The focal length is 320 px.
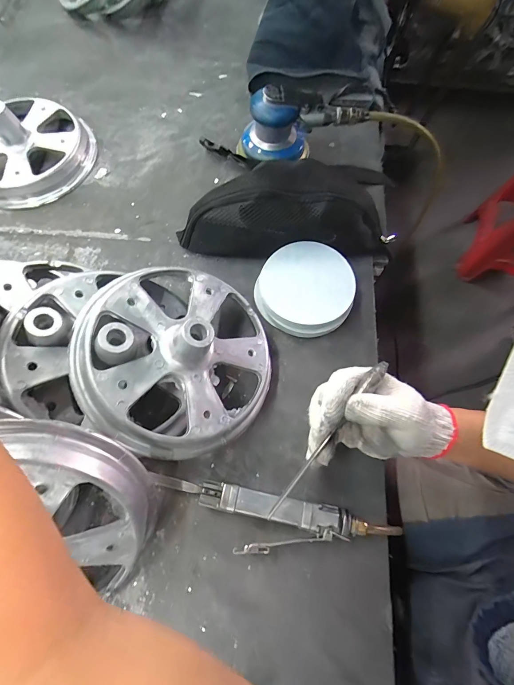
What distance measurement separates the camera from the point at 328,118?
44.7cm

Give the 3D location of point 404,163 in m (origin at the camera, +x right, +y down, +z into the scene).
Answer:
(0.549, -0.666, 1.187)

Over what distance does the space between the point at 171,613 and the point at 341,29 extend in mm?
783

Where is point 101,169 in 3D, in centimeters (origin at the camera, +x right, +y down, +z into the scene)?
(-25.2, -28.0, 51.6)

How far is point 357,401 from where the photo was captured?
0.280m

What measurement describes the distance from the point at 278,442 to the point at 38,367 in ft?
0.856

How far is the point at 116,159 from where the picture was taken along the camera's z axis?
1.719 ft

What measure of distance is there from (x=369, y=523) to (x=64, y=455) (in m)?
0.299

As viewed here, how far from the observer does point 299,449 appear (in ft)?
1.209

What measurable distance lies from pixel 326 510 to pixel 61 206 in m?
0.554

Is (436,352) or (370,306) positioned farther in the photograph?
(436,352)

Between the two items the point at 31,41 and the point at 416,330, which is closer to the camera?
the point at 31,41

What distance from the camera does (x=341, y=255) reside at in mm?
413

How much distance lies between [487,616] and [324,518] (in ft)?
0.452

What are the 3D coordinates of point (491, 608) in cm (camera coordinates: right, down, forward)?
(18.6, 21.0, 25.2)

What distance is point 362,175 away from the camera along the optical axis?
47.8 cm

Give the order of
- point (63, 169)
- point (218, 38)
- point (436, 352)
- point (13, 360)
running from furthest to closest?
point (436, 352), point (218, 38), point (63, 169), point (13, 360)

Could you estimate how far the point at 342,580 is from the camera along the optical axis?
32.4 cm

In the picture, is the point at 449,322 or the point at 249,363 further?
the point at 449,322

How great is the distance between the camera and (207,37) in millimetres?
586

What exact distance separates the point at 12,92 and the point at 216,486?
74.9cm

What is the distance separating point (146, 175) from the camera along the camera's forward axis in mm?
512

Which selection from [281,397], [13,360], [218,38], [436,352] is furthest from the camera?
[436,352]
